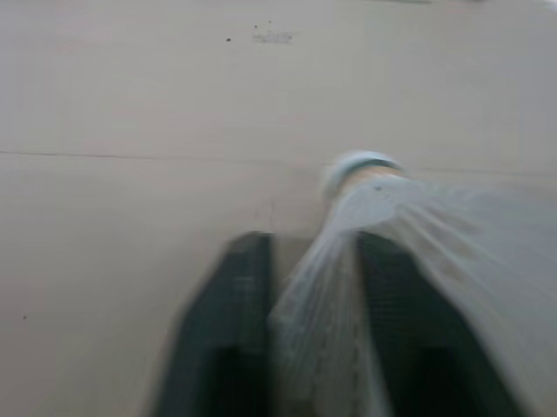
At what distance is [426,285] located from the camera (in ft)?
0.24

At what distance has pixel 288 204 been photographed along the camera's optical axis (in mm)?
131

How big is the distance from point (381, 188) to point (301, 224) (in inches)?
1.21

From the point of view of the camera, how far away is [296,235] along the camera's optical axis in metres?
0.10

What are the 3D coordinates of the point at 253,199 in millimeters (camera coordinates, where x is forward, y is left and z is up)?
(133, 10, 4)

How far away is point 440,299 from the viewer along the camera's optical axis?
2.74 inches

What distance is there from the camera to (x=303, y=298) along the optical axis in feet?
0.30

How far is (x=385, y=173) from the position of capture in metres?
0.12

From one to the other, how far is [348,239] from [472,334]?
0.139 ft

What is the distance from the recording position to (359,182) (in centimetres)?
11.9

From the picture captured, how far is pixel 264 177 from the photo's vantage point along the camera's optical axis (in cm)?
14.3

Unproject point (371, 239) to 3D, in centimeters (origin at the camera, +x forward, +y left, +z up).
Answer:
(8.6, -2.3, -0.7)

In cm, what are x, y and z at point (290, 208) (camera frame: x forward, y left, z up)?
(12.8, -0.4, 0.0)

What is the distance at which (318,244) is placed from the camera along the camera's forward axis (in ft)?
0.33
